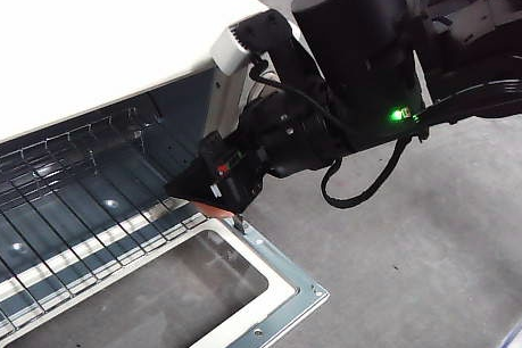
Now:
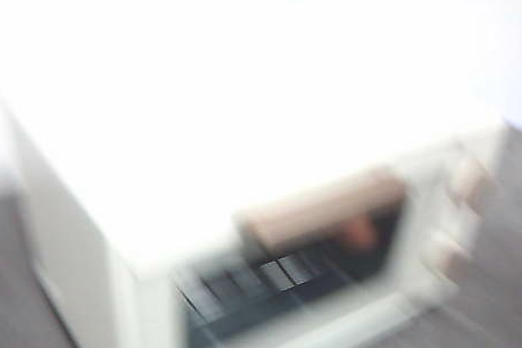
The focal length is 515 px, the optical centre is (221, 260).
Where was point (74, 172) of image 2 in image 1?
out of view
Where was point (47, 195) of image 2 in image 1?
out of view
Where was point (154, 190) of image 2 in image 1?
out of view
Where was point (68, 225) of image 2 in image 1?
out of view
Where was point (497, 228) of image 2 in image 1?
hidden
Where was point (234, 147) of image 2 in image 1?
out of view
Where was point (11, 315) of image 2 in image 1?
out of view
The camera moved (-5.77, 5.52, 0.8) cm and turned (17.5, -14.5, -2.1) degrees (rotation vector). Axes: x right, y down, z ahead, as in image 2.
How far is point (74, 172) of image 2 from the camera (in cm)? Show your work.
Match in image 1: out of view, so can't triangulate
Depth by eye ≈ 33.1 cm
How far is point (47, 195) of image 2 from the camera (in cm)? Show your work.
Match in image 1: out of view, so can't triangulate
Depth by eye ≈ 37.2 cm
